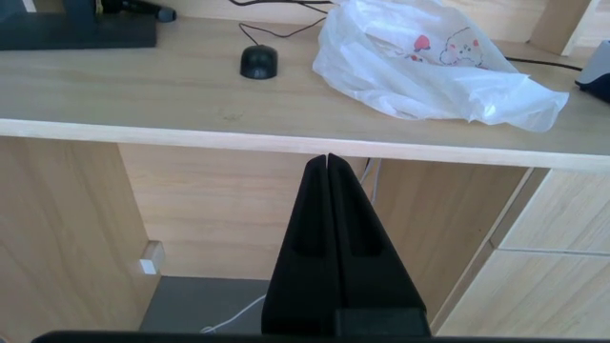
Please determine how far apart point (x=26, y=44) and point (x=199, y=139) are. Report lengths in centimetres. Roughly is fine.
38 cm.
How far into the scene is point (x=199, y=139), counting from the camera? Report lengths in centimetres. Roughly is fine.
27 cm.
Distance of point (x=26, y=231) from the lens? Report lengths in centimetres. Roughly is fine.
60 cm.
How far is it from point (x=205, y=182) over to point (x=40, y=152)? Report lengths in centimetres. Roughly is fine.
40 cm.
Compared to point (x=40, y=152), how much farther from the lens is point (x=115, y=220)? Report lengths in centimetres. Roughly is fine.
26 cm.
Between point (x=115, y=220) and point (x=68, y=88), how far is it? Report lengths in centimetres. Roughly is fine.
65 cm.
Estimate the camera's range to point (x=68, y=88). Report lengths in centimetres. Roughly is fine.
34 cm.
